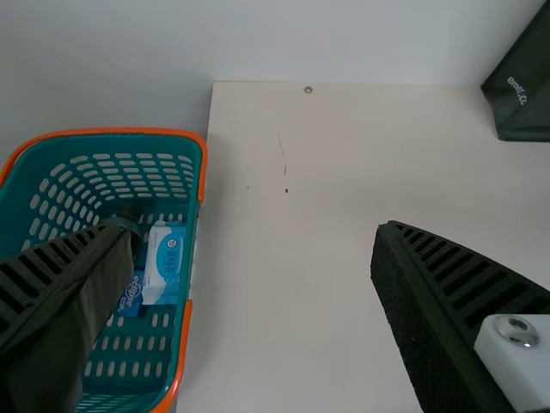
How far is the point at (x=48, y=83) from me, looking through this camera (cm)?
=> Estimated at 59.3cm.
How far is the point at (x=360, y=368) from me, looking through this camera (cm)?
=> Estimated at 39.7cm.
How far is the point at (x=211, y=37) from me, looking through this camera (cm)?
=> Estimated at 52.4cm.
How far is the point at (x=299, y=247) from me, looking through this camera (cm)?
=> Estimated at 46.4cm.
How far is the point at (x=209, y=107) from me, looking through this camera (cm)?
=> Estimated at 65.3cm.
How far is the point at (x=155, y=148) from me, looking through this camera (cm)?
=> Estimated at 51.2cm.
